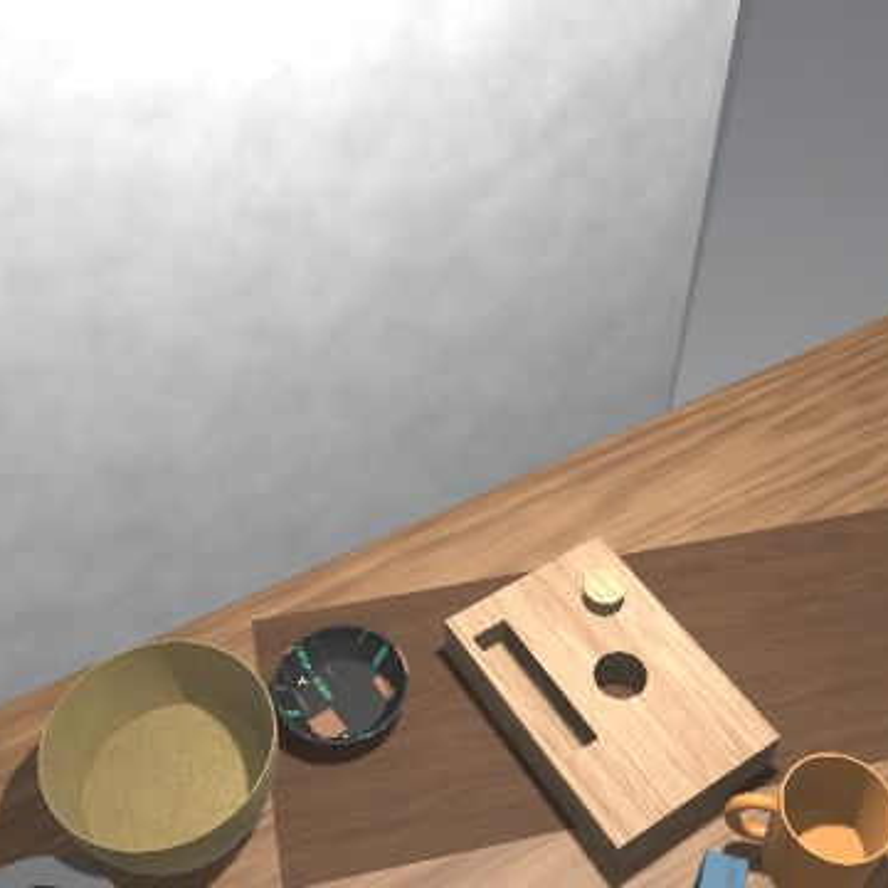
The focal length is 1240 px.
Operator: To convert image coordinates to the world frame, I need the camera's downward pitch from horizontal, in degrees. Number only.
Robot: 49
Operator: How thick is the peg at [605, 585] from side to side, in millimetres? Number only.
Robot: 30
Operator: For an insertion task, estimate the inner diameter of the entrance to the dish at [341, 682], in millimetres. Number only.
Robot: 90
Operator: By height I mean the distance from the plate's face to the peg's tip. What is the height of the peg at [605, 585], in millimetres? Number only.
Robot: 16
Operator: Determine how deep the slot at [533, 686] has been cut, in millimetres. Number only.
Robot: 28
